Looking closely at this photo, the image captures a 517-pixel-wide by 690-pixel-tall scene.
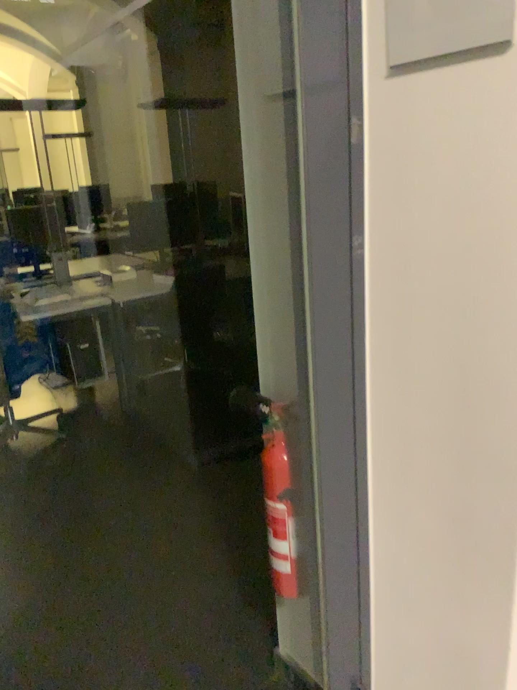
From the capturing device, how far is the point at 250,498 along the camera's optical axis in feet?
8.59

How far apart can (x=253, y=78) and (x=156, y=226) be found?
3.04 m

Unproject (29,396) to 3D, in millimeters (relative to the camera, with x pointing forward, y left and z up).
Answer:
(3270, 1301, -336)

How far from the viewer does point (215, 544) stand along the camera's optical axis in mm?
2318

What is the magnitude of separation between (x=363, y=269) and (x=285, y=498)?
1.88 ft

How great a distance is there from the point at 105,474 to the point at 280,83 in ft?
7.78

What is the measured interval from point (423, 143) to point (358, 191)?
0.15m

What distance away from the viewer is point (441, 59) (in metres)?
0.84

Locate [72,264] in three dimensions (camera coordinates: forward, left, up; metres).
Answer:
(4.19, 1.35, 0.54)

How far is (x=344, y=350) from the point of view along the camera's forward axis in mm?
1068

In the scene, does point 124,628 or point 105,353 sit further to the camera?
point 105,353

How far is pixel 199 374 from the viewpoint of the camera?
411 centimetres

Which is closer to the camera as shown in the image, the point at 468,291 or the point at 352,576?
the point at 468,291

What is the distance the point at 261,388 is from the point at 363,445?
1.29ft

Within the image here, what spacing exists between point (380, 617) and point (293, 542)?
0.79 feet

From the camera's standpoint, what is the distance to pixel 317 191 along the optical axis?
0.97 meters

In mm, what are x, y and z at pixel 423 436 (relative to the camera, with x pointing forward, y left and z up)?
(1033, -299, -179)

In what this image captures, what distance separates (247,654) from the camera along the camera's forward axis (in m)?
1.78

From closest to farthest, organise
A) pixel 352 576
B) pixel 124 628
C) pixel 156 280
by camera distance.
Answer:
1. pixel 352 576
2. pixel 124 628
3. pixel 156 280

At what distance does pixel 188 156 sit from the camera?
454 cm

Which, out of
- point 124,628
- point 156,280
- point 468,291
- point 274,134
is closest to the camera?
point 468,291

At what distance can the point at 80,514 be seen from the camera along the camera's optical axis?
8.45 feet

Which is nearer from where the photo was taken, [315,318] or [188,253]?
[315,318]
